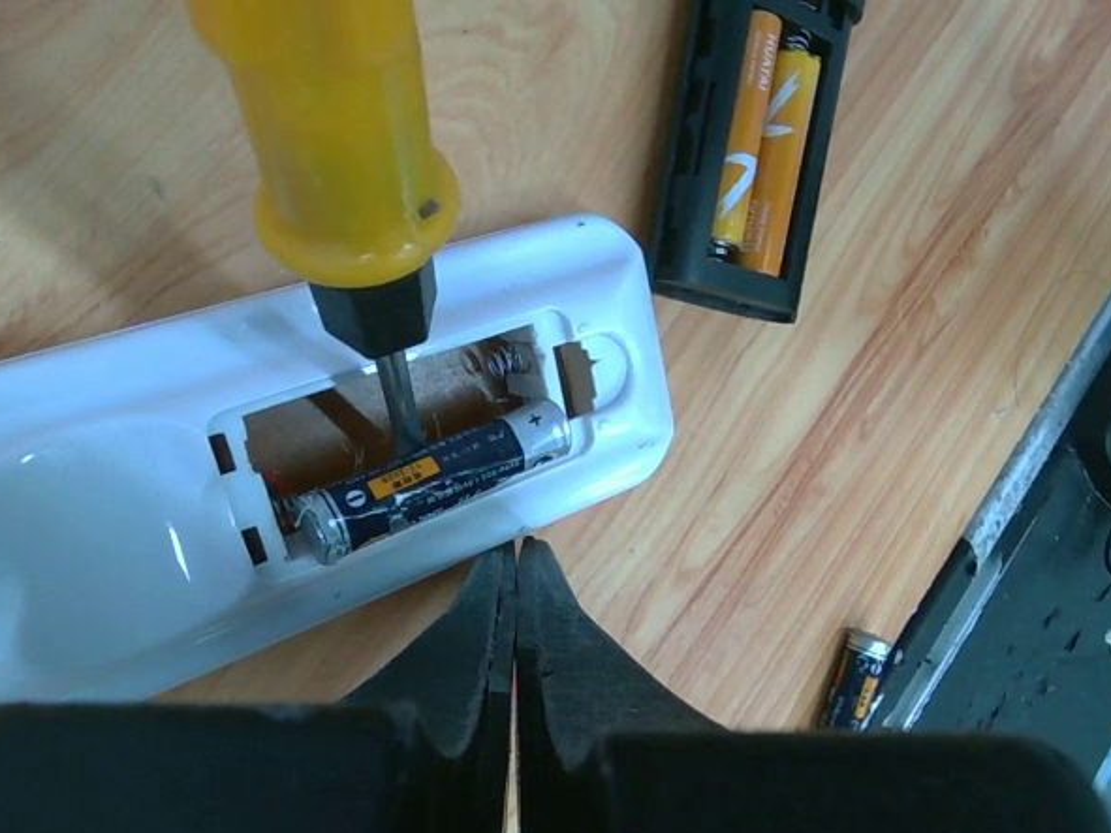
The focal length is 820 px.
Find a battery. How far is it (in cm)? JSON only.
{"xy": [354, 512], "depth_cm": 11.0}
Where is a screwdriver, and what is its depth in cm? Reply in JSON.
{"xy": [358, 202], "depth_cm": 6.8}
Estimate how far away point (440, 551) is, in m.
0.128
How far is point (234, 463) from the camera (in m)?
0.113
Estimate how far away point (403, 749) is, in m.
0.034
